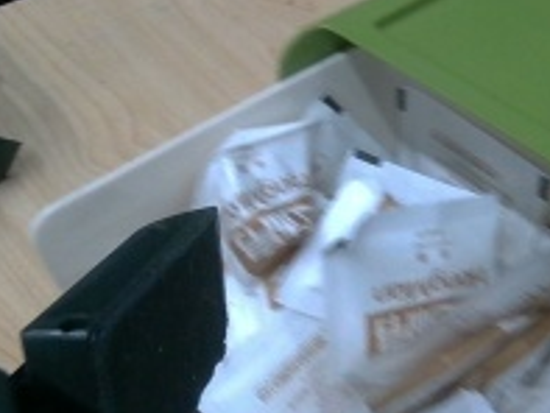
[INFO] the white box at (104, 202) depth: 18.1 cm
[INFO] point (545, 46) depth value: 17.7 cm
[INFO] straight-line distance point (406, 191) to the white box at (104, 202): 9.3 cm
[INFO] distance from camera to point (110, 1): 47.1 cm
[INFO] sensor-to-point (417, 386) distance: 14.4 cm
